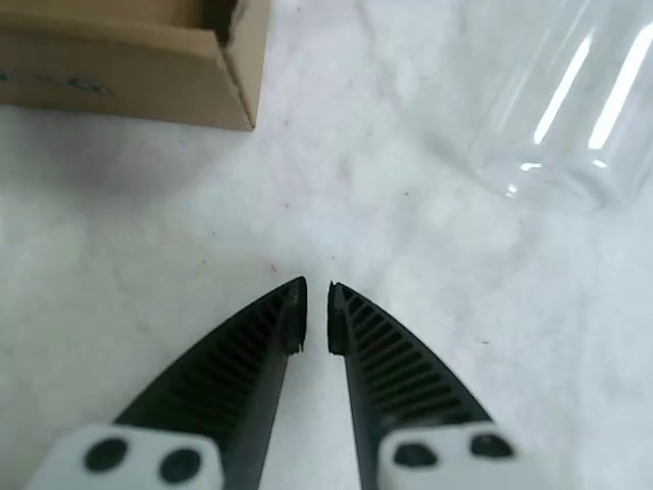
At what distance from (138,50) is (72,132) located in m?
0.07

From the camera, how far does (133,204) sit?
14.9cm

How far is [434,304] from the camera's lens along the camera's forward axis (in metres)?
0.15

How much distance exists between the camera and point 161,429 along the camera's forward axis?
81 mm

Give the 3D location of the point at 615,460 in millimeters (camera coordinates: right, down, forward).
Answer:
(90, 68, 141)

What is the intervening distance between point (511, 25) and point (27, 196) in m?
0.17

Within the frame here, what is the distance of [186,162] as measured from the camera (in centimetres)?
15.0

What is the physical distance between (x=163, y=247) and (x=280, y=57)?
7.3 centimetres

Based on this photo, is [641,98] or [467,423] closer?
[467,423]

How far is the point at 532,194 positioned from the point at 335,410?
0.09 metres

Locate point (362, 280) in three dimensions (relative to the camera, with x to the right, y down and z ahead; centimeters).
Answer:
(1.3, 1.3, 14.7)

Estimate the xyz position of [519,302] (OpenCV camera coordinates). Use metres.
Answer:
(0.063, 0.020, 0.146)

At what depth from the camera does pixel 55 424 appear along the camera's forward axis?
0.462 feet

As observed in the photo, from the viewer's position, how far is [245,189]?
0.15m

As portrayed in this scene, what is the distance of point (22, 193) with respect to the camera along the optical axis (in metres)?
0.15

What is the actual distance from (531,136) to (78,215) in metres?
0.15

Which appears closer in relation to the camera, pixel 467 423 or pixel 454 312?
pixel 467 423

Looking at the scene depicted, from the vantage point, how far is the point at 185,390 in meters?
0.09

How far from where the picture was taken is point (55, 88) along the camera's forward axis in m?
0.13
